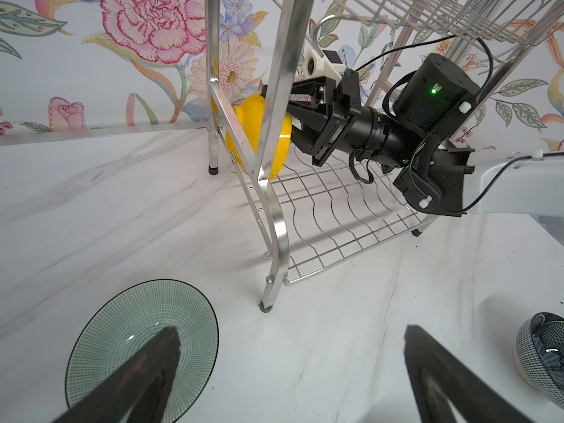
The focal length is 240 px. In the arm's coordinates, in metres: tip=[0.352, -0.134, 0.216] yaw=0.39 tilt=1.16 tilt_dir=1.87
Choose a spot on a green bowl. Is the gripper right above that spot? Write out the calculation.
Green bowl: pixel (160, 303)
Going straight down, the gripper lands at: (245, 388)
Gap right in the image ~ -0.097 m
Gap up in the image ~ 0.063 m
Image right, in the arm's axes = (cos(yaw), sin(yaw)) = (cos(0.39), sin(0.39)) = (0.925, 0.380)
Image up, in the arm's axes = (-sin(yaw), cos(yaw)) = (-0.380, 0.925)
Move = gap right * image right + gap up * image up = -0.097 * (0.925, 0.380) + 0.063 * (-0.380, 0.925) = (-0.114, 0.021) m
Target = tip + move = (0.352, -0.134) + (-0.114, 0.021) = (0.238, -0.113) m
Length of the move = sqrt((-0.114)**2 + 0.021**2) = 0.116 m
Lined up (within 0.02 m)? 0.116 >= 0.02, so no
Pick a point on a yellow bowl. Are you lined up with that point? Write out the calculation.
Yellow bowl: pixel (250, 110)
Going straight down, the gripper lands at: (245, 388)
Gap right in the image ~ -0.038 m (measured parallel to the ground, though from here the point appears right of the landing spot)
Gap up in the image ~ 0.253 m
Image right, in the arm's axes = (cos(yaw), sin(yaw)) = (cos(0.39), sin(0.39)) = (0.925, 0.380)
Image up, in the arm's axes = (-sin(yaw), cos(yaw)) = (-0.380, 0.925)
Move = gap right * image right + gap up * image up = -0.038 * (0.925, 0.380) + 0.253 * (-0.380, 0.925) = (-0.131, 0.220) m
Target = tip + move = (0.352, -0.134) + (-0.131, 0.220) = (0.221, 0.086) m
Length of the move = sqrt((-0.131)**2 + 0.220**2) = 0.256 m
Lined up (within 0.02 m)? 0.256 >= 0.02, so no
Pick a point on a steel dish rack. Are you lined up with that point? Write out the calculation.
Steel dish rack: pixel (322, 216)
Going straight down, the gripper lands at: (245, 388)
Gap right in the image ~ 0.105 m
Gap up in the image ~ 0.228 m
Image right, in the arm's axes = (cos(yaw), sin(yaw)) = (cos(0.39), sin(0.39)) = (0.925, 0.380)
Image up, in the arm's axes = (-sin(yaw), cos(yaw)) = (-0.380, 0.925)
Move = gap right * image right + gap up * image up = 0.105 * (0.925, 0.380) + 0.228 * (-0.380, 0.925) = (0.010, 0.251) m
Target = tip + move = (0.352, -0.134) + (0.010, 0.251) = (0.362, 0.117) m
Length of the move = sqrt(0.010**2 + 0.251**2) = 0.251 m
Lined up (within 0.02 m)? 0.251 >= 0.02, so no
